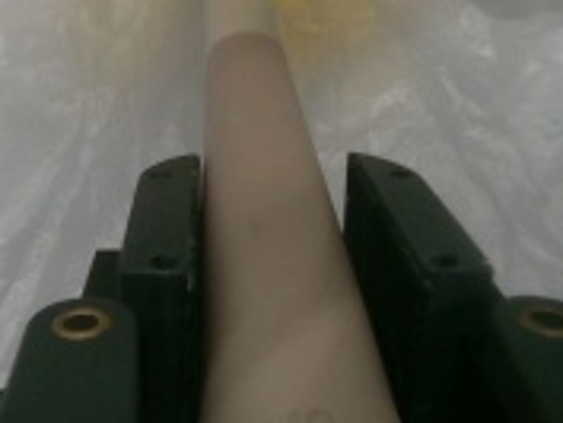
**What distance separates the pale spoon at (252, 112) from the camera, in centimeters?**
Approx. 10.5 cm

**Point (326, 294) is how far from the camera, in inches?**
Approx. 3.1 in

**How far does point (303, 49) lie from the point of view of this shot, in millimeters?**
Approx. 187 mm

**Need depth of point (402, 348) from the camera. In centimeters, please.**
Approx. 7.9 cm

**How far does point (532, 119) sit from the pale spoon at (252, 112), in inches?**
Approx. 4.1 in

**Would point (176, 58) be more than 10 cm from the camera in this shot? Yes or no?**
Yes

